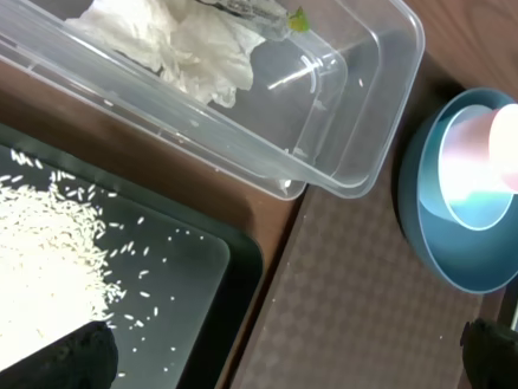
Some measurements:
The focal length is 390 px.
1. In the wrist camera image, does the gripper need to move up or down to point straight at the white tissue @ (182, 38)?
Up
2. L/R offset to the white tissue @ (182, 38) from the tips?
6.5 centimeters to the left
3. find the forward offset of the white tissue @ (182, 38) from the fingertips along the tool axis
Around 19.0 centimeters
4. Which way should the end effector shift to line up with the pink cup @ (492, 146), left or right?
Right
5. Please say distance from gripper finger tip until the small pale-blue bowl @ (477, 258).
Around 37.8 centimeters
